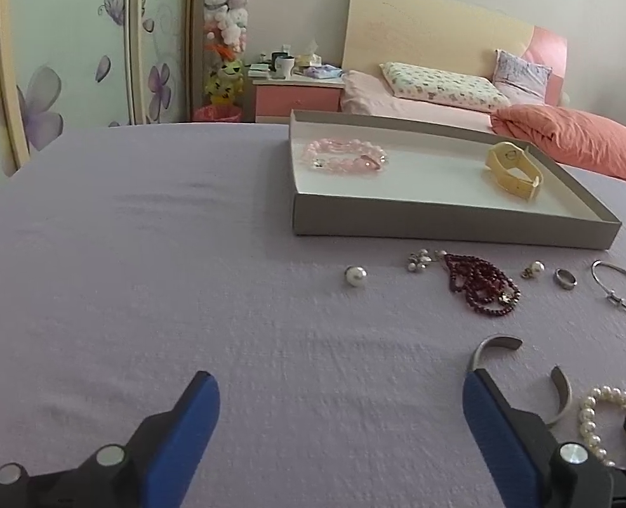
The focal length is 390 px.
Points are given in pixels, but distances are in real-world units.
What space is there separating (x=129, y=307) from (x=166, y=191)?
144mm

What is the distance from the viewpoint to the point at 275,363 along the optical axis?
199 mm

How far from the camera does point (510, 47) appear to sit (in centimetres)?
196.4

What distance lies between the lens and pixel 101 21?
95.8 centimetres

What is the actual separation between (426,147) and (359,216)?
0.232 metres

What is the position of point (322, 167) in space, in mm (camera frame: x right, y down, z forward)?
(9, -87, 382)

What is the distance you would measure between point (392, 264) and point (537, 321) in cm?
11.3

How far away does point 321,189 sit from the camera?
34.8 centimetres

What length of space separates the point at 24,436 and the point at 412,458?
0.197m

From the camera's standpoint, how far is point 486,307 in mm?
244

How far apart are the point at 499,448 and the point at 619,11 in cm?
328.2

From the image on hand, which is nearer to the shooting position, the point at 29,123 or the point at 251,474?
the point at 251,474

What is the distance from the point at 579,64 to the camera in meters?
2.038

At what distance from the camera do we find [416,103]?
5.675ft

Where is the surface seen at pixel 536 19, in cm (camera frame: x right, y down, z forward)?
(139.7, -156.3, 188.3)

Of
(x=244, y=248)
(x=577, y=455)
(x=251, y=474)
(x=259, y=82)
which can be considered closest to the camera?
(x=577, y=455)

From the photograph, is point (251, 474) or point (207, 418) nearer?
point (207, 418)

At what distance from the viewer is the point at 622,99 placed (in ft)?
7.077

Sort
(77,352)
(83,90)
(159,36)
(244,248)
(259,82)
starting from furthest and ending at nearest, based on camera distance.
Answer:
1. (259,82)
2. (159,36)
3. (83,90)
4. (244,248)
5. (77,352)

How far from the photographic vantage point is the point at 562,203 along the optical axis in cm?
39.0

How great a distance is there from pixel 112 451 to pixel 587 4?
3.104 metres

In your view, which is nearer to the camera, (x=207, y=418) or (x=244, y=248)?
(x=207, y=418)

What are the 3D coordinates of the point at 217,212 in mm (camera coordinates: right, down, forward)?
(-78, -34, 310)
